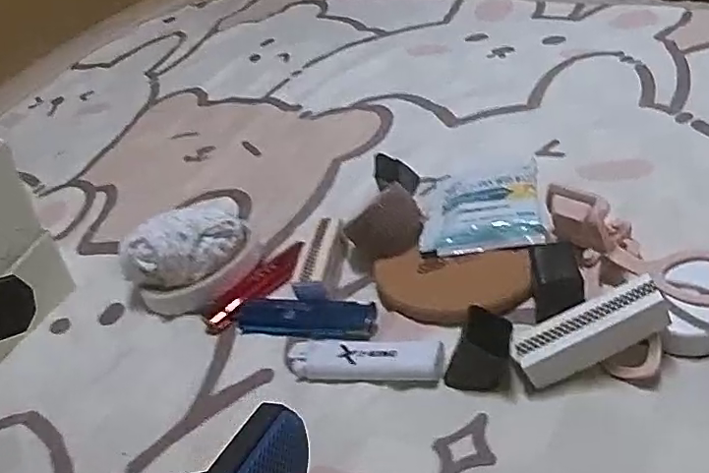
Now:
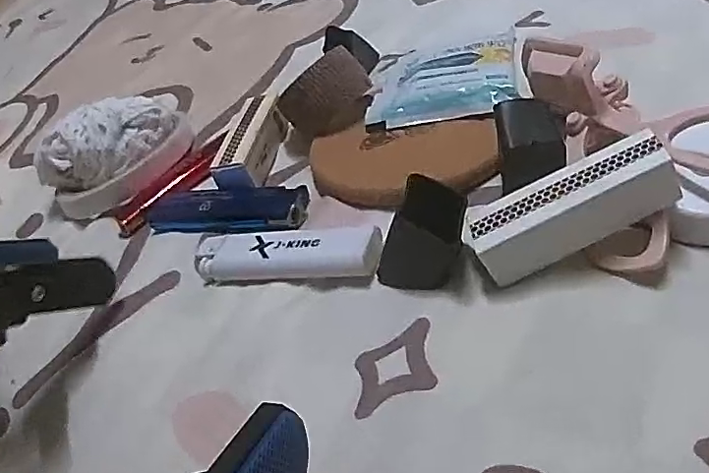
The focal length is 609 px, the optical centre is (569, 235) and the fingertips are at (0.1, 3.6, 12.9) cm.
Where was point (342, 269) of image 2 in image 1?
[416, 375]
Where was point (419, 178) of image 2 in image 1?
[476, 309]
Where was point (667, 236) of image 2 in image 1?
[660, 351]
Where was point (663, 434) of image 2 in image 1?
out of view
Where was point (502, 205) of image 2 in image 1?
[540, 330]
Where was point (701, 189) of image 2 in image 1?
[687, 315]
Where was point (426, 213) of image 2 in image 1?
[483, 337]
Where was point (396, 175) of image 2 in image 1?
[452, 300]
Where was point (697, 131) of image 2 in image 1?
[684, 268]
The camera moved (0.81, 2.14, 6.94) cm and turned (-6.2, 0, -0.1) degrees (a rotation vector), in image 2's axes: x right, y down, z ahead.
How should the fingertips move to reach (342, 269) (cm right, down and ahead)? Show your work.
In image 1: (416, 375)
Lens distortion: small
With the camera's turn undone = (416, 375) rotated by (6.2, 0, 0.1) degrees = (419, 307)
Shift in x = 419 - 342 = 77 px
Pixels from centre = 419 - 569 = -150 px
Depth = (focal length * move right - pixels from centre * move ahead) / shift = (609 * 0.81 - (-150) * 6.94) / 77 = (493.29 - (-1041)) / 77 = 1534.29 / 77 = 19.9 cm
Right of the camera ≈ -7.8 cm
Down from the camera ≈ 1.2 cm
Offset = (right, down, depth) - fingertips = (-7.8, 1.2, 19.9) - (0.1, 3.6, 12.9) = (-7.9, -2.4, 7.0) cm
If I closed now, would that point be between the fingertips? no
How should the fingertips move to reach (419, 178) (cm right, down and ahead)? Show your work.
In image 1: (476, 309)
Lens distortion: small
With the camera's turn undone = (476, 309) rotated by (6.2, 0, 0.1) degrees = (477, 243)
Shift in y = 243 - 178 = 65 px
Pixels from centre = 243 - 235 = 8 px
Depth = (focal length * move down - pixels from centre * move ahead) / shift = (609 * 2.14 - 8 * 6.94) / 65 = (1303.26 - 55.52) / 65 = 1247.74 / 65 = 19.2 cm
Right of the camera = (x - centre x) * depth / focal length = (419 - 569) * 19.2 / 609 = -4.7 cm
Down from the camera = (y - centre y) * depth / focal length = (178 - 235) * 19.2 / 609 = -1.8 cm
Offset = (right, down, depth) - fingertips = (-4.7, -1.8, 19.2) - (0.1, 3.6, 12.9) = (-4.8, -5.4, 6.3) cm
If I closed now, would that point be between the fingertips? no
